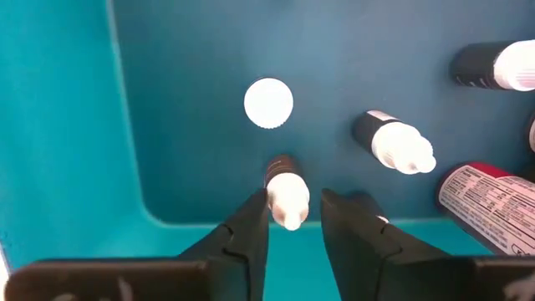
If this photo were flipped left-to-right, on which side would the red labelled bottle at (489,201) appear, right or left?
[A] left [B] right
A
If this image were mirrored top-to-bottom, would the red labelled bottle at (489,201) then be to the left or right of the white cap at (284,191)?
[A] left [B] right
B
